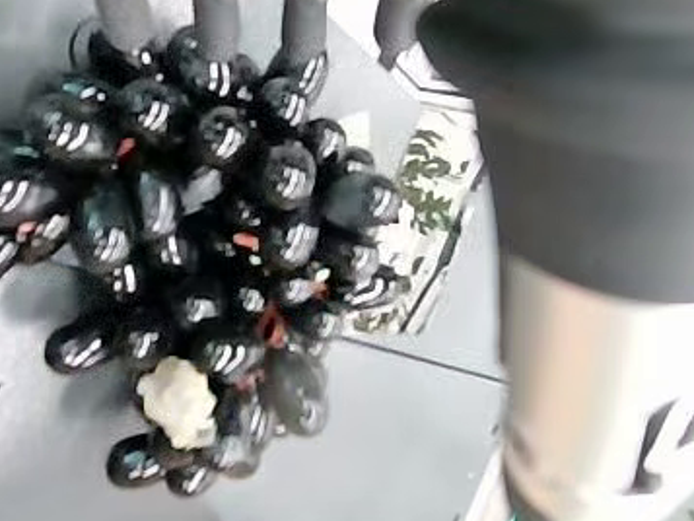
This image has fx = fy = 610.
The distance from the camera to the spot at pixel (x=356, y=506) comes out to 50.3 centimetres.
The distance from the camera to the spot at pixel (x=181, y=72) comes out to 19.3 centimetres.
The distance from the camera to the spot at pixel (x=90, y=325) comes out to 22.2 centimetres.
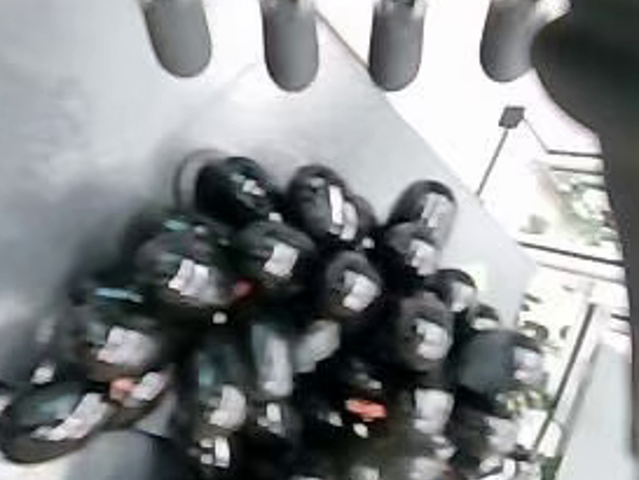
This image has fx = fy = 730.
The distance from the camera to the spot at pixel (x=174, y=289) comes out to 19.4 centimetres.
The distance from the camera to the spot at pixel (x=183, y=392) comes out to 19.6 centimetres.
The distance from the camera to the spot at pixel (x=162, y=469) comes out to 25.5 centimetres.
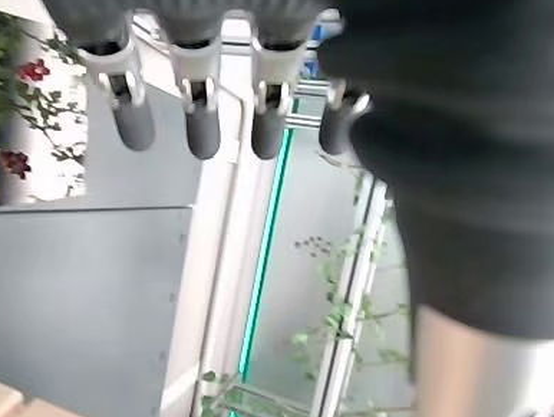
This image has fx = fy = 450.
The distance from the camera to the spot at pixel (x=437, y=258) comes out to 6.6 centimetres.
The distance from the camera to the spot at pixel (x=418, y=338) comes out to 7.5 centimetres.
The distance from the camera to the spot at pixel (x=76, y=143) comes out to 46.7 centimetres.
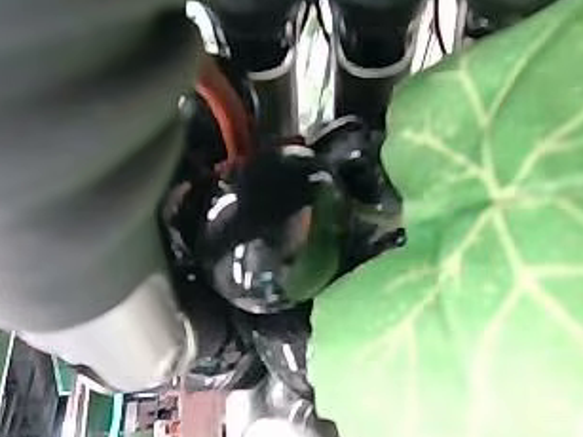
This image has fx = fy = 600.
The distance from the camera to the spot at pixel (x=403, y=375) comes out to 6.9 centimetres.
The distance from the camera to the spot at pixel (x=29, y=325) comes out to 7.9 centimetres.
The distance from the camera to the spot at pixel (x=411, y=141) comes out to 7.6 centimetres.
